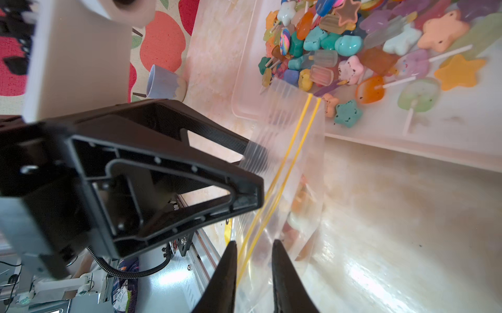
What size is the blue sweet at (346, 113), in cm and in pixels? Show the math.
Real size ≈ 2.1 cm
Edge pixels: (340, 104), (353, 124)
Apparent size = √((353 − 340)² + (124 − 104)²) = 24 px
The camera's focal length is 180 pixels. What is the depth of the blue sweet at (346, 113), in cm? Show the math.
Depth = focal length × real size / apparent size = 180 × 2.1 / 24 = 15.8 cm
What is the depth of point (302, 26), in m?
0.184
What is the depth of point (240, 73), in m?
0.322
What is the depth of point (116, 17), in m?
0.075
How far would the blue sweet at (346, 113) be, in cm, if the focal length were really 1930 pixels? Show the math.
Depth = focal length × real size / apparent size = 1930 × 2.1 / 24 = 168.9 cm
